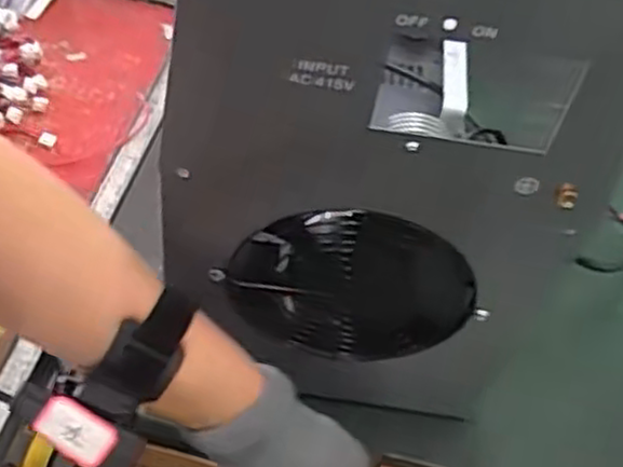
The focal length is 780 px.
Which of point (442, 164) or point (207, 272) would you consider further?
point (207, 272)

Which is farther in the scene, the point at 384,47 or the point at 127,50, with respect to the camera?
the point at 127,50

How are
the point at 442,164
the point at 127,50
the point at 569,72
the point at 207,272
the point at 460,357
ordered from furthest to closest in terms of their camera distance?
1. the point at 127,50
2. the point at 460,357
3. the point at 207,272
4. the point at 442,164
5. the point at 569,72

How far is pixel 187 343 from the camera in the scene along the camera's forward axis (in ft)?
1.28

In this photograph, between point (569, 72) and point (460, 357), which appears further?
point (460, 357)

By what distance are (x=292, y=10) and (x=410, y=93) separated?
69 millimetres

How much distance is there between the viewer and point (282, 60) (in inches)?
14.20

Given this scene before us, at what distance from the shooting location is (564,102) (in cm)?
36.1

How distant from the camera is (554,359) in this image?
0.70 m

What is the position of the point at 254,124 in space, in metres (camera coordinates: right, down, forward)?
(-0.029, -0.055, 0.391)

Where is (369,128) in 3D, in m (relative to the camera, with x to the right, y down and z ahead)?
(0.028, -0.051, 0.384)

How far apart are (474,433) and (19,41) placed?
0.61 meters

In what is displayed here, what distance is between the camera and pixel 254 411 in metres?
0.40

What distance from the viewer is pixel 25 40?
0.83 meters

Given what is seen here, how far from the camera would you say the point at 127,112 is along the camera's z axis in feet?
2.59

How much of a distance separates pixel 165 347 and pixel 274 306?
16.3cm

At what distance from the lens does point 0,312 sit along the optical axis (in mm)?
364

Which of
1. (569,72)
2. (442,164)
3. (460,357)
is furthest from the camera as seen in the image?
(460,357)

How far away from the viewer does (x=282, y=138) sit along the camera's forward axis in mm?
396

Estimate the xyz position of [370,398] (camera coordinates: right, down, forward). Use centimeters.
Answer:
(4.4, 12.5, 59.3)

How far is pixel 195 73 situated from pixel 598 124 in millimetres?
189

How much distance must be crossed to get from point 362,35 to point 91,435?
0.23 metres

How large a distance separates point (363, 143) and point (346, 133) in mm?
11
